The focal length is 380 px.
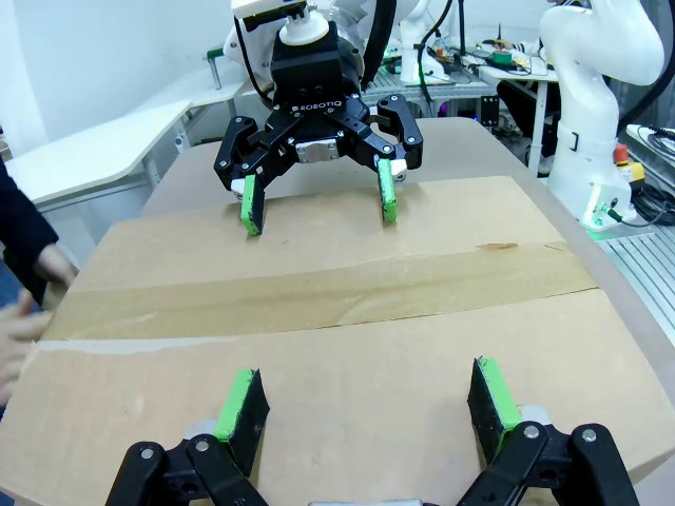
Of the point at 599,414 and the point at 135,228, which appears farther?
the point at 135,228

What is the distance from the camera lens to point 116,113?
1.836 meters

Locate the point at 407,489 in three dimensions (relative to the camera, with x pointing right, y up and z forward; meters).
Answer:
(0.023, -0.076, 0.109)

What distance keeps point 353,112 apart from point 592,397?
0.237m

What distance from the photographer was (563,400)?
12.5 cm

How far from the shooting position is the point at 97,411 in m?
0.140

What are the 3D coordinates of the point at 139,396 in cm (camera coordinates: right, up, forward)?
(-8.8, -6.2, 14.8)

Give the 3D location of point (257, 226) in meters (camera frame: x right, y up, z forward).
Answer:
(-0.054, 0.022, 0.254)

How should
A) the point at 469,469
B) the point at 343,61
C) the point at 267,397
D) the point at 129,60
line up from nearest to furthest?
the point at 469,469
the point at 267,397
the point at 343,61
the point at 129,60

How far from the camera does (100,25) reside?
1551mm

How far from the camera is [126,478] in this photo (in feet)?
0.251

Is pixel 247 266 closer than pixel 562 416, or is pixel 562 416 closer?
pixel 562 416

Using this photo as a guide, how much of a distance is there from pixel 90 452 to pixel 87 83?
209.9cm

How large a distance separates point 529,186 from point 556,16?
340 mm

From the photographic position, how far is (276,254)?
236 mm

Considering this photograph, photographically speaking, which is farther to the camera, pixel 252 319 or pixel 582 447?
pixel 252 319

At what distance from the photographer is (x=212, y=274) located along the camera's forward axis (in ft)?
0.734

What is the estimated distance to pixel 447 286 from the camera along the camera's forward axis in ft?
0.648

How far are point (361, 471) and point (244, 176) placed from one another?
0.682 feet

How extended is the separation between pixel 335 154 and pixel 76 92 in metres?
1.917

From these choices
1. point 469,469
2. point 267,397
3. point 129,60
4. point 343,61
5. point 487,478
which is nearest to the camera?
point 487,478

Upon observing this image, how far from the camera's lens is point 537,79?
1.326m

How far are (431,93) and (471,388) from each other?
1.547 metres
